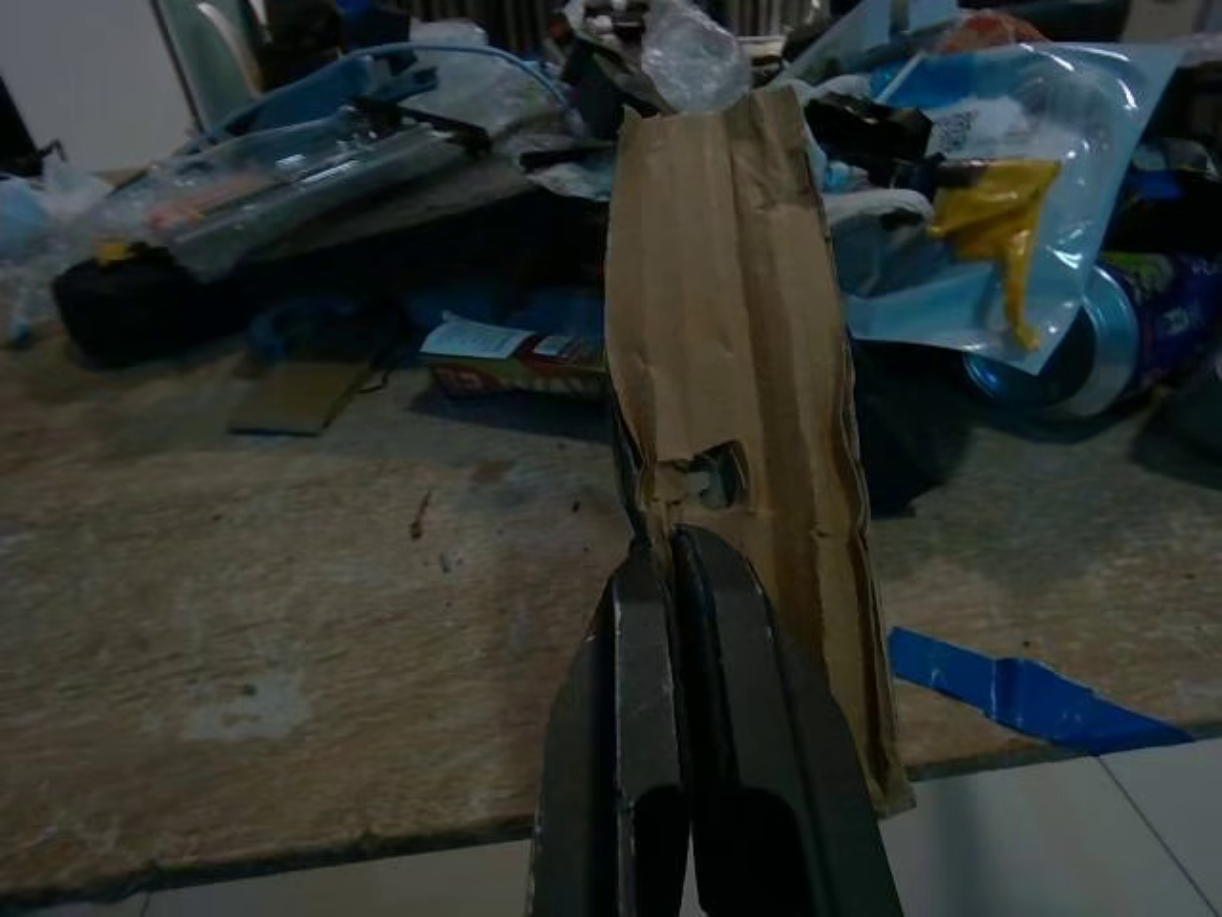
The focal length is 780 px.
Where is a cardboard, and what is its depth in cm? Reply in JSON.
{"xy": [728, 348], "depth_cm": 13.6}
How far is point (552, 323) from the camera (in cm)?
31.7
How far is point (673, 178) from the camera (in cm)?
15.3
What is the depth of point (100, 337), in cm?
36.6
